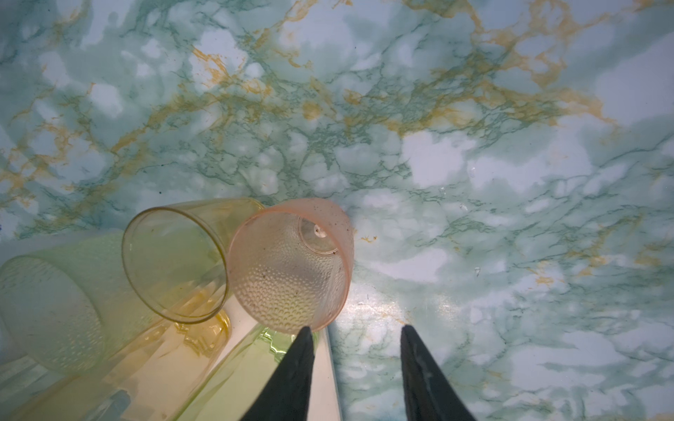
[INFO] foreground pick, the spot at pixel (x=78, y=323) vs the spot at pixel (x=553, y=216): spot at pixel (x=78, y=323)
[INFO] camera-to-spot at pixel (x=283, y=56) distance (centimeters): 18.7
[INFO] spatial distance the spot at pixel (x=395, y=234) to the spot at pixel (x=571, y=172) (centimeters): 13.8
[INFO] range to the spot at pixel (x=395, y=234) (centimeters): 20.4
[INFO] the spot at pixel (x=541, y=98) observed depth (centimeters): 17.1
